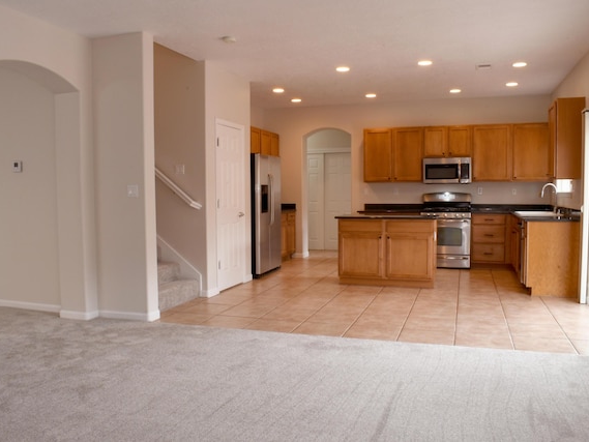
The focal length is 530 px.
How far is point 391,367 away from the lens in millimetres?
3568

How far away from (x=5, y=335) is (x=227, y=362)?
2.10m

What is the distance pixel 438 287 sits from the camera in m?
6.67

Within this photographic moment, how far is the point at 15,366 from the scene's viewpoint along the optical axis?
367cm

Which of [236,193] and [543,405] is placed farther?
[236,193]

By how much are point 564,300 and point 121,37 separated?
530 centimetres

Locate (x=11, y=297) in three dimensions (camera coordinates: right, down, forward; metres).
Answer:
(-2.94, 0.80, 5.51)

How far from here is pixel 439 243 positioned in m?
8.30

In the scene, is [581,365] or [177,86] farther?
[177,86]

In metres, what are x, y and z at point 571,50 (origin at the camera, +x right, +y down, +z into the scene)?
(2.96, -1.83, 5.68)

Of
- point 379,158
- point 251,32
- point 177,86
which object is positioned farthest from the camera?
point 379,158

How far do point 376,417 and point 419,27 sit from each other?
3.57m

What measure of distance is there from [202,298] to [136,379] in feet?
8.60

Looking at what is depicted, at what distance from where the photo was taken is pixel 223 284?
21.2ft

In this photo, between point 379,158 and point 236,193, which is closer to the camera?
point 236,193

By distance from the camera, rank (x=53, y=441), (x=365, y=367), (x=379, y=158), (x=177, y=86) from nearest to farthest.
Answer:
(x=53, y=441)
(x=365, y=367)
(x=177, y=86)
(x=379, y=158)

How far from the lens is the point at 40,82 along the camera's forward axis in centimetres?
484

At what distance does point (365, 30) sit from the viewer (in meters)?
4.96

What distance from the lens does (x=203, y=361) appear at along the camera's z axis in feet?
12.3

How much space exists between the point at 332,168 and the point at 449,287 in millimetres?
4901

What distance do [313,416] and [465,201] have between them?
6.71 meters

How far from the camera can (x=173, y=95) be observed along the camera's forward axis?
6.17 meters

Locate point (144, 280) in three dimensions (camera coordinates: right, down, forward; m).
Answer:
(-1.41, 0.56, 5.00)
